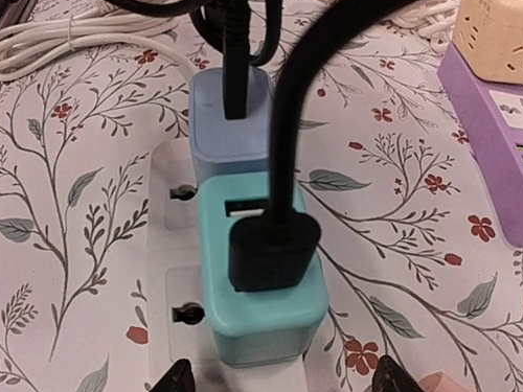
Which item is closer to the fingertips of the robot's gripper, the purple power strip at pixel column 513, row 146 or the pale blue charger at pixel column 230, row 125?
The pale blue charger
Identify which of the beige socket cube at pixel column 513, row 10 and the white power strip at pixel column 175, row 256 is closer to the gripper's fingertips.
The white power strip
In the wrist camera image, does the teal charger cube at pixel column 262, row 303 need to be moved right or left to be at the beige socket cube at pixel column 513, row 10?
Right
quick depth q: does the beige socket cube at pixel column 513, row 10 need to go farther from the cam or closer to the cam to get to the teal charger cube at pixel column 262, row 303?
Closer
